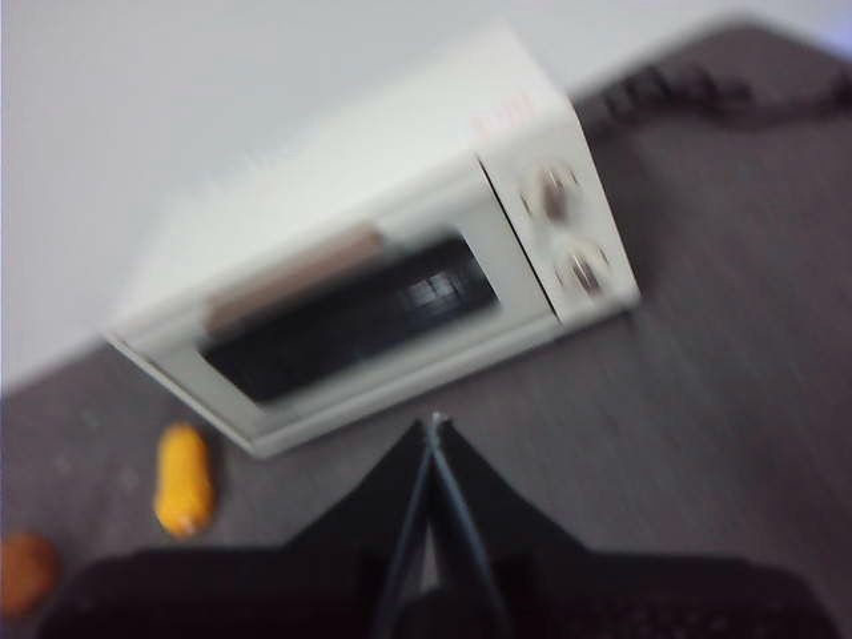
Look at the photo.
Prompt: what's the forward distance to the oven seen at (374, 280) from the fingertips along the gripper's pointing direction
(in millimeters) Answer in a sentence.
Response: Depth-wise, along the approach, the oven seen at (374, 280) lies in front of the fingers by 294 millimeters.

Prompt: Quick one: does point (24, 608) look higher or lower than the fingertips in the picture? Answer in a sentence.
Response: In the picture, point (24, 608) appears lower than the fingertips.

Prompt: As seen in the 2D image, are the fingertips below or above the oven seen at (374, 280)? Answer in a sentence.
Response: The fingertips appear below the oven seen at (374, 280) in the 2D image.

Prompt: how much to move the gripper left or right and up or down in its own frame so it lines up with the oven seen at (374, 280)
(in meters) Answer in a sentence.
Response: The alignment correction needed for the oven seen at (374, 280) in the gripper's frame is 0.043 meters left and 0.058 meters down.

